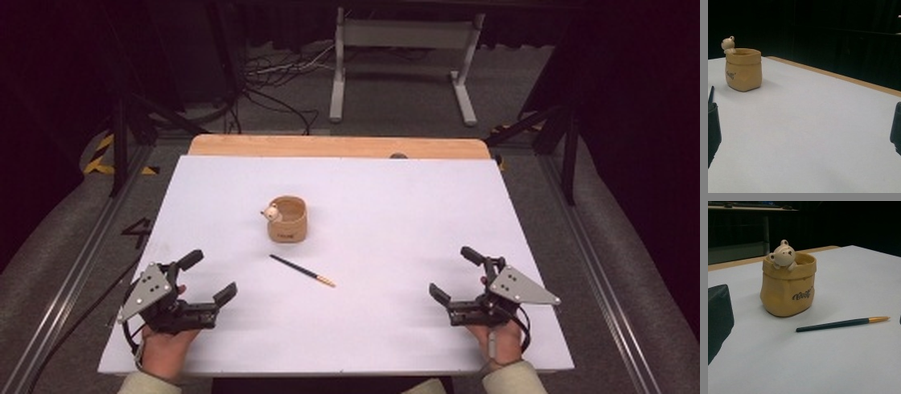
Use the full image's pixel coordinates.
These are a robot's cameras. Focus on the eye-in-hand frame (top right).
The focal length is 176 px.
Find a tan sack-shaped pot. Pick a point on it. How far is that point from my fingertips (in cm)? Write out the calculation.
Where the fingertips would meet: at (802, 106), depth ≈ 11.2 cm
Tan sack-shaped pot: at (743, 69), depth ≈ 35.1 cm
Forward = object depth − fingertip depth = 35.1 − 11.2 = 23.9 cm
Right of the fingertips ≈ -10.1 cm
Down from the fingertips ≈ -6.0 cm
Distance = √(forward² + right² + down²) = √(23.9² + (-10.1)² + (-6.0)²) = 26.6 cm
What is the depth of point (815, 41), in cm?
147.1
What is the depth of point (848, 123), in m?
0.28
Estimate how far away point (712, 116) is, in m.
0.08
